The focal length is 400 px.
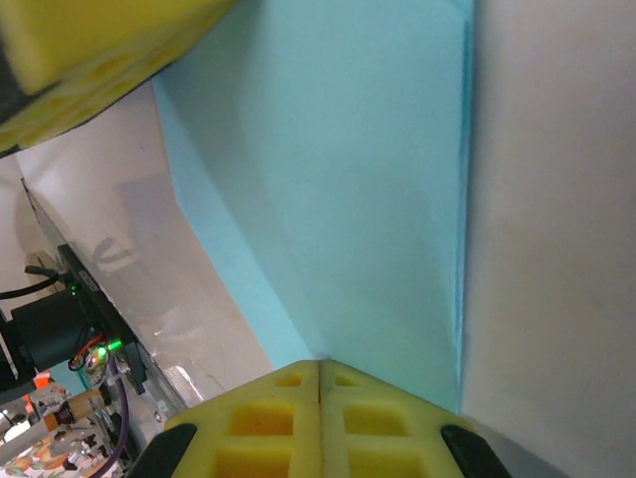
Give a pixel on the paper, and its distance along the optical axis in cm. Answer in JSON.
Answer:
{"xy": [367, 196], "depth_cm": 6.7}

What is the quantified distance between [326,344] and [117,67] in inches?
2.75

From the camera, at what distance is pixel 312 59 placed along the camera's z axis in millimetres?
64

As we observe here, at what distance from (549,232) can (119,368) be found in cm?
41.1

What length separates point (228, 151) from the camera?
0.314 ft

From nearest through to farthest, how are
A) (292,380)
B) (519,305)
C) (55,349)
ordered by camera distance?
(519,305) < (292,380) < (55,349)

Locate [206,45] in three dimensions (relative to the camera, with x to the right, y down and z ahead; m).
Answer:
(-0.024, -0.042, 0.085)

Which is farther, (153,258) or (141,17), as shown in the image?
(153,258)

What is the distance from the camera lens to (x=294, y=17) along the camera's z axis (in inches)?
2.52

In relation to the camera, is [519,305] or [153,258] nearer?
[519,305]

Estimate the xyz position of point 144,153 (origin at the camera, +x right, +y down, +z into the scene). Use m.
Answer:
(-0.062, -0.031, 0.141)

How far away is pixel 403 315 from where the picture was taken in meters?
0.071

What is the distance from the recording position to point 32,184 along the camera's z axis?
49.2 centimetres

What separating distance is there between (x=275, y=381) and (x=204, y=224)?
0.061 m

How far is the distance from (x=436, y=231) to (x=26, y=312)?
0.397 m

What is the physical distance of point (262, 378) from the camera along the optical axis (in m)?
0.081

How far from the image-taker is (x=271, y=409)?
7.2cm

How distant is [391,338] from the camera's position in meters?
0.076
